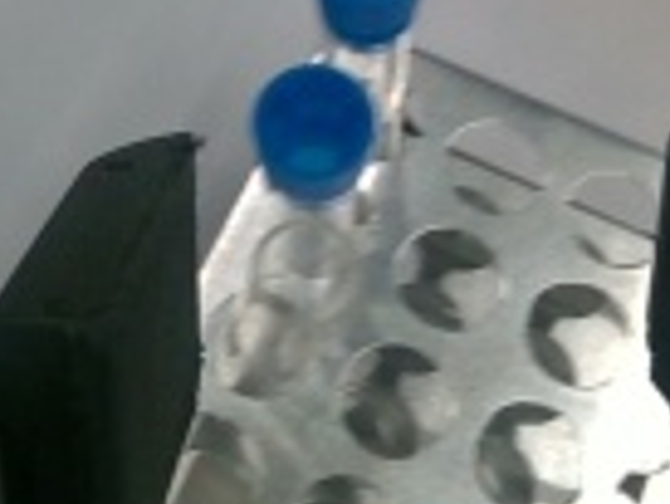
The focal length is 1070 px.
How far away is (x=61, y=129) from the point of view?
0.867 feet

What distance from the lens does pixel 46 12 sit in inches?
10.84

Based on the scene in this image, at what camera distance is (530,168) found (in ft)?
0.633

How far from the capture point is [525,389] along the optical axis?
0.178 metres

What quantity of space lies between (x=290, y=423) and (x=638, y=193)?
76 millimetres

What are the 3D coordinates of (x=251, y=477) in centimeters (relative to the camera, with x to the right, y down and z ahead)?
(-1.3, 3.4, 16.9)

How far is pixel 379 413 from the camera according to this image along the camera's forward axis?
17.4 cm

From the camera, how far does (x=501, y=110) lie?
0.197 metres

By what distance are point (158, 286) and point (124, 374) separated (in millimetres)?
13

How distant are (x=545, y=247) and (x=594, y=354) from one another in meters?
0.020

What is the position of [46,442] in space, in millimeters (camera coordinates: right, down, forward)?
(-19, 13, 73)

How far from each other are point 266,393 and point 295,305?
15mm

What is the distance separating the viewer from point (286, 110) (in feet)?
0.452

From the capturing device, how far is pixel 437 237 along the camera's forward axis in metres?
0.186

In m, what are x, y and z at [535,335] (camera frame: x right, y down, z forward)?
(0.034, 0.014, 0.182)

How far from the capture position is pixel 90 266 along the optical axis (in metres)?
0.079
